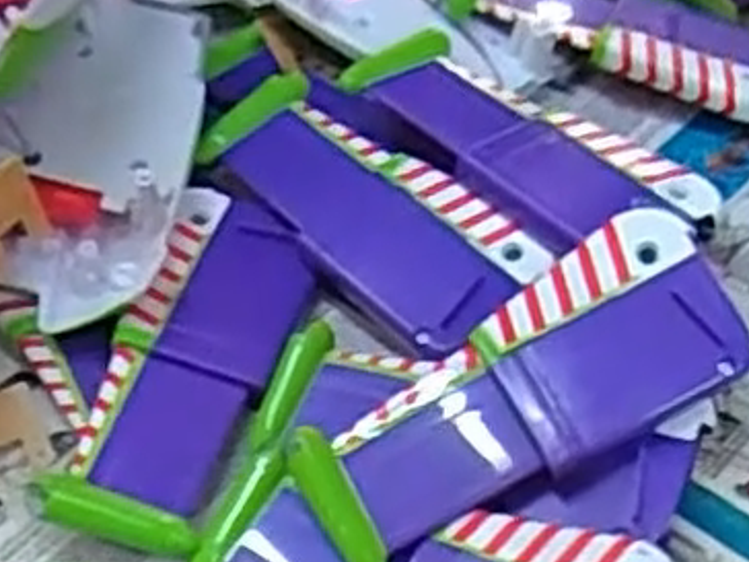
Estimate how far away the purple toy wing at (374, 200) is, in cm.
40.6
